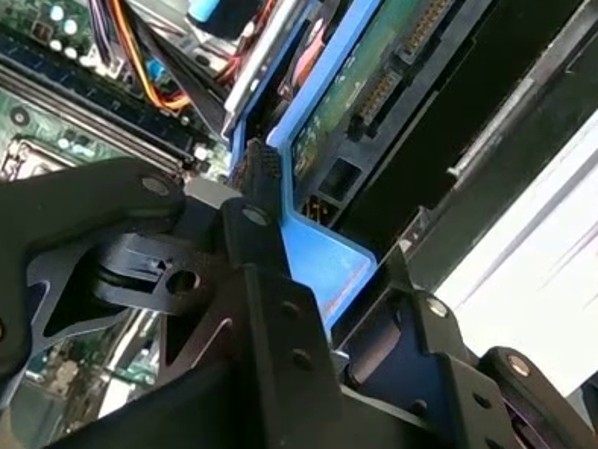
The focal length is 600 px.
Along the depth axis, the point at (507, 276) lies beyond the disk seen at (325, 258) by 12.5 inches.
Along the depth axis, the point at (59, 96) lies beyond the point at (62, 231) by 10.0 inches.
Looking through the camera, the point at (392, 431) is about 3.4 inches away.
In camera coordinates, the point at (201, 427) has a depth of 2.8 inches.
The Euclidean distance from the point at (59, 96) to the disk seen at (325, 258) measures 10.4 inches.
